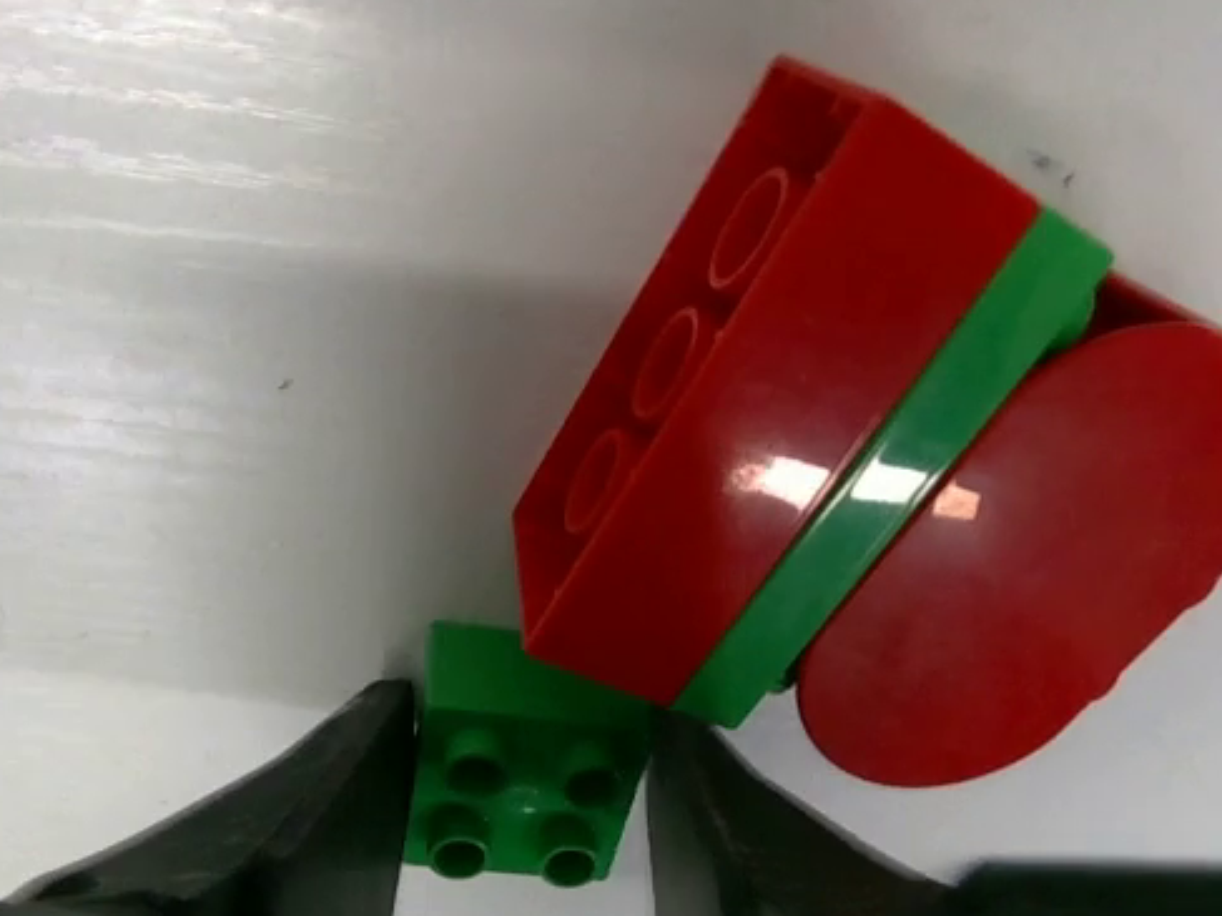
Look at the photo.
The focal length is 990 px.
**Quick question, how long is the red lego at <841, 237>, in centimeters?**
6.3

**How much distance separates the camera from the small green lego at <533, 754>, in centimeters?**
13.4

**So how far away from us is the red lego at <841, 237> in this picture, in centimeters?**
8.7

